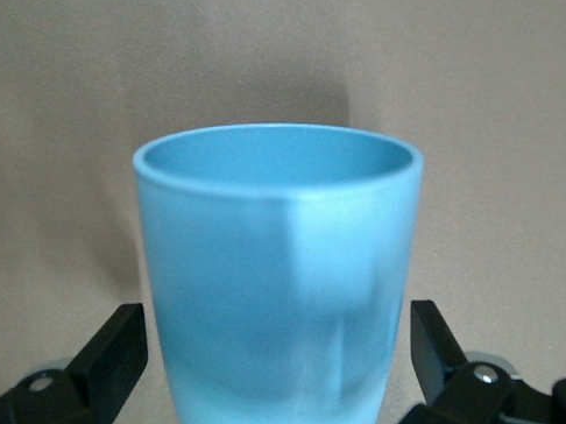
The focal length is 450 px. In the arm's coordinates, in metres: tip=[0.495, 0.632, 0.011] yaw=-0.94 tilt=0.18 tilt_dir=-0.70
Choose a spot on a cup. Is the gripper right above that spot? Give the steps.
Cup: at (277, 262)
Where the gripper would land: (279, 311)
Gap right in the image ≈ -0.007 m
Gap up in the image ≈ 0.038 m
Image right, in the arm's axes = (cos(yaw), sin(yaw)) = (cos(-0.94), sin(-0.94)) = (0.590, -0.808)
Image up, in the arm's axes = (-sin(yaw), cos(yaw)) = (0.808, 0.590)
Move = gap right · image right + gap up · image up = -0.007 · (0.590, -0.808) + 0.038 · (0.808, 0.590) = (0.027, 0.028) m
New position = tip + move = (0.495, 0.632) + (0.027, 0.028) = (0.522, 0.660) m
Length of the move = √(0.027² + 0.028²) = 0.039 m
Lined up (within 0.02 m)? 0.039 ≥ 0.02, so no
